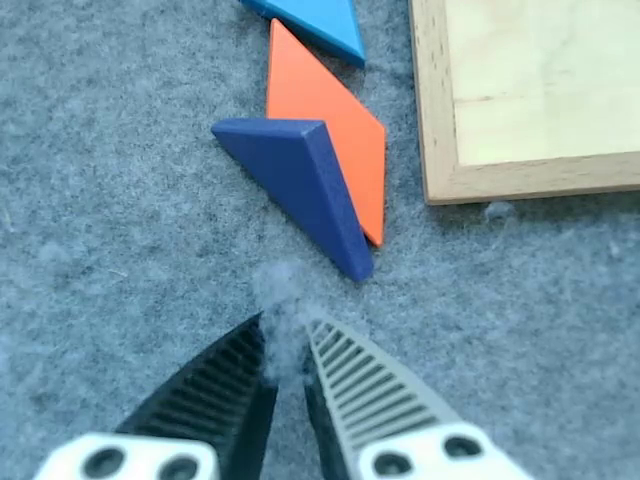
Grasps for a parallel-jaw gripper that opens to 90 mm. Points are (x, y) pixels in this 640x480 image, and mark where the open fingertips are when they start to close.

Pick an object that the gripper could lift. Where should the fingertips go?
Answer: [[255, 209], [351, 119]]

